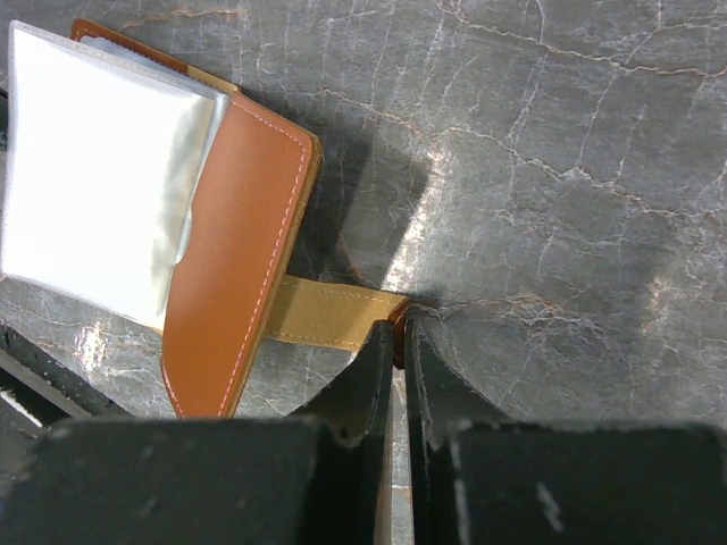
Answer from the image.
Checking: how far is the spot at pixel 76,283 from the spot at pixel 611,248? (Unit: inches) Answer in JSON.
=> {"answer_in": 7.0}
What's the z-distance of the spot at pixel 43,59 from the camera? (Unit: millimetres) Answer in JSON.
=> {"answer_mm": 158}
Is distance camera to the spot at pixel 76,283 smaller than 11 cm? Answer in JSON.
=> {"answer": false}
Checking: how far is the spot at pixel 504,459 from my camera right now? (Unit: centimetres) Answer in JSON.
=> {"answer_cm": 3.1}
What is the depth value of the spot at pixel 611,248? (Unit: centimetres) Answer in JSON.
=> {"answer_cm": 13.3}
